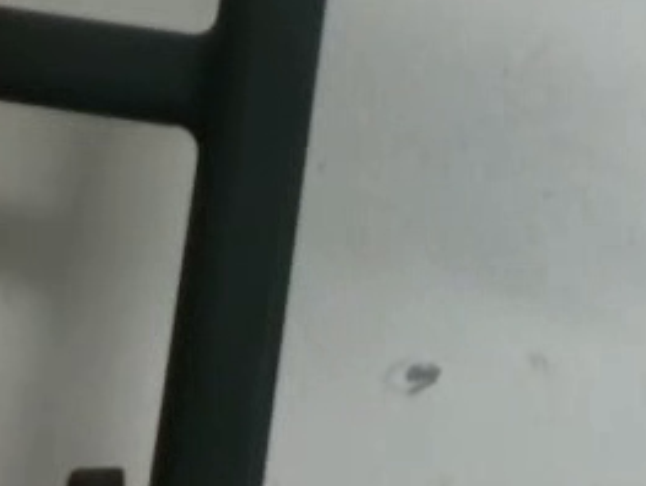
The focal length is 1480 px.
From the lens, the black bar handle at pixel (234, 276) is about 198 millimeters away.
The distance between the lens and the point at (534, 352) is 277 millimeters.
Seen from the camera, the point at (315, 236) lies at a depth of 277 millimeters.
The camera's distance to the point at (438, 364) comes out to 275 millimeters.
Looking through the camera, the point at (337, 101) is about 281 millimeters away.
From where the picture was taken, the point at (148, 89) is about 209 millimeters away.
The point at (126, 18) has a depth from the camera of 281 millimeters.
